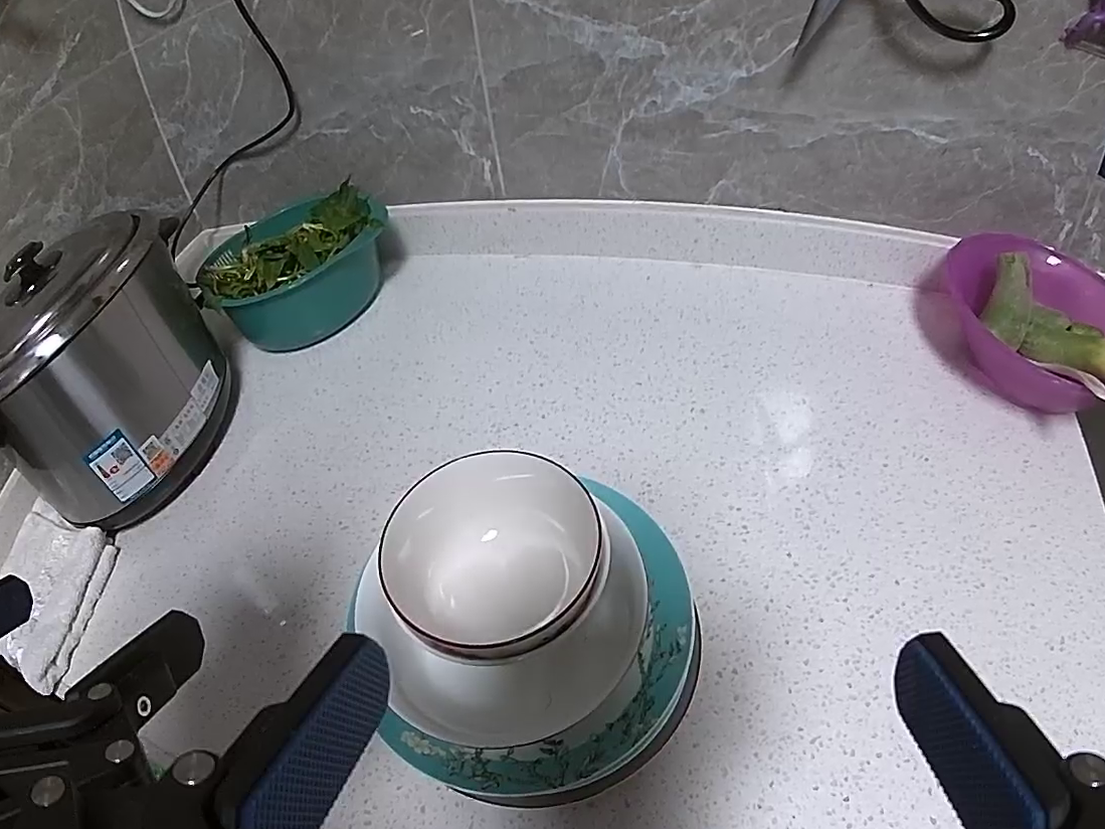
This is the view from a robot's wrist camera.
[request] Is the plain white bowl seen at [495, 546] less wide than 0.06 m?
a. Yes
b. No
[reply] b
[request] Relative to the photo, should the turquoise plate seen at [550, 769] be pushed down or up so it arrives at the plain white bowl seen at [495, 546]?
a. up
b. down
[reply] a
